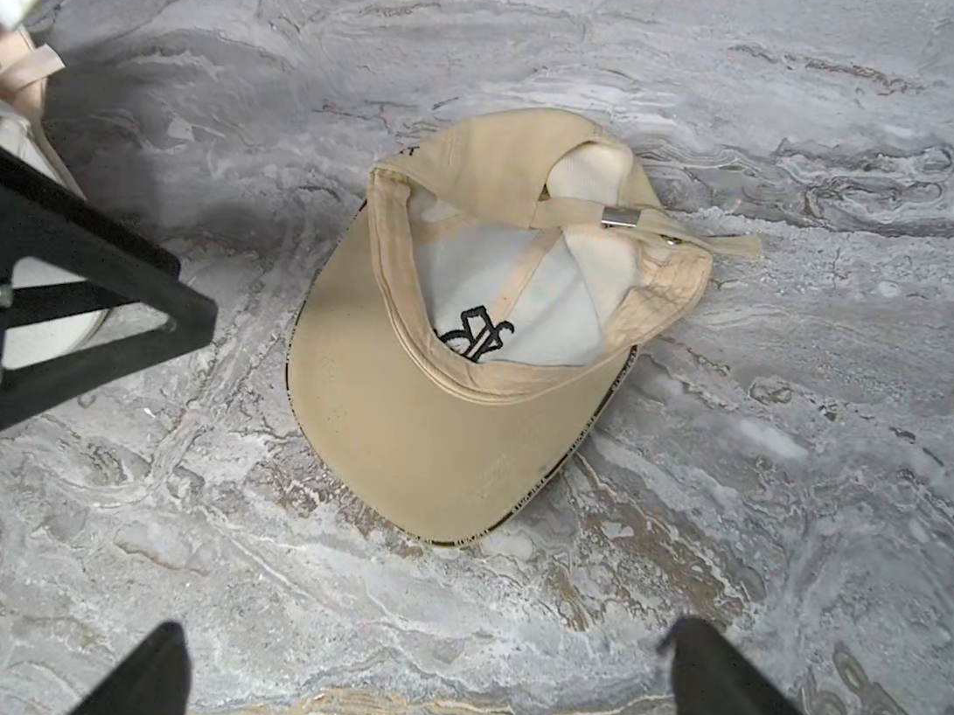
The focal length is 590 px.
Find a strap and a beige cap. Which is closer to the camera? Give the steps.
Strap: at (645, 225), depth ≈ 34.5 cm
Beige cap: at (511, 264), depth ≈ 39.2 cm
Comparison: 34.5 < 39.2
Closer to the camera: strap
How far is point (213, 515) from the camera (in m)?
0.35
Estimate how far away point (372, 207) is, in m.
0.36
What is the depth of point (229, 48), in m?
0.56
